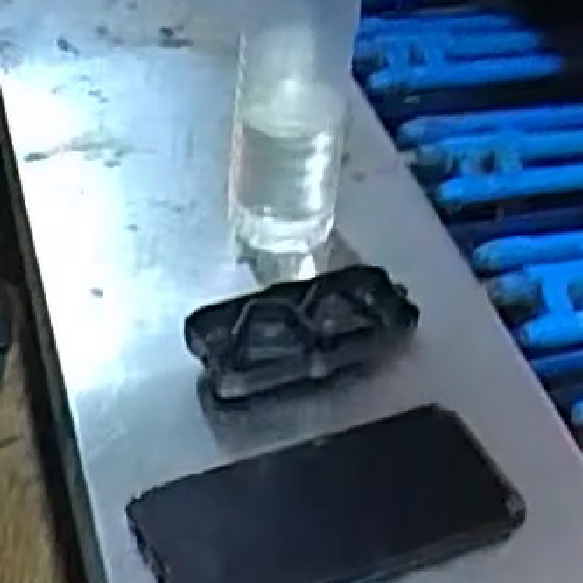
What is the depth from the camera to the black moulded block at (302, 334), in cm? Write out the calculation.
Edge pixels: (195, 360), (416, 305)
True size parallel to the image plane ≈ 11.1 cm
Size in pixels = sqrt((416 - 195)^2 + (360 - 305)^2) = 228 px
Focal length ≈ 1170 px
Distance = focal length * true size / size in pixels = 1170 * 11.1 / 228 = 57.0 cm
